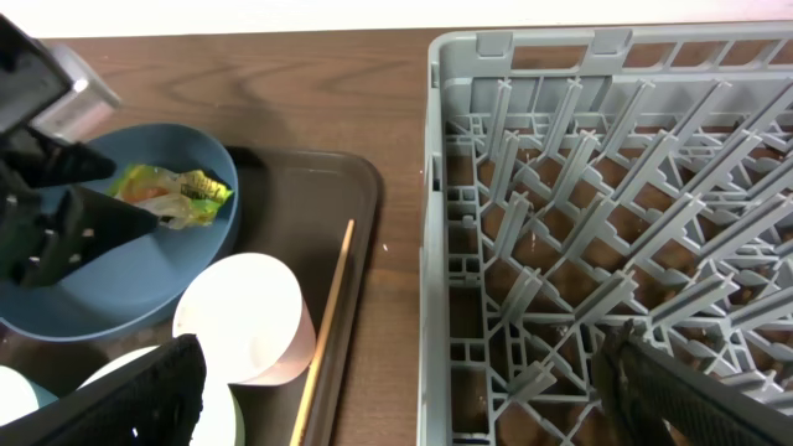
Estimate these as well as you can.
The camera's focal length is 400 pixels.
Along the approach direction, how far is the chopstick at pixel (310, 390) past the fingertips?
Roughly 13.6 cm.

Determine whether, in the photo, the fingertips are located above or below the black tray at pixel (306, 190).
Below.

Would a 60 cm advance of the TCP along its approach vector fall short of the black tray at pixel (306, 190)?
no

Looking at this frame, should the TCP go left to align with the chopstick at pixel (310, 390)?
yes

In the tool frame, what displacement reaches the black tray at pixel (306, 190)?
8.3 cm to the left / 6.0 cm down / 28.6 cm forward.

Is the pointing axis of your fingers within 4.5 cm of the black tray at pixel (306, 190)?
no

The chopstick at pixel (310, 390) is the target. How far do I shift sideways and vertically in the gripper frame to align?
5.9 cm to the left / 15.6 cm down.

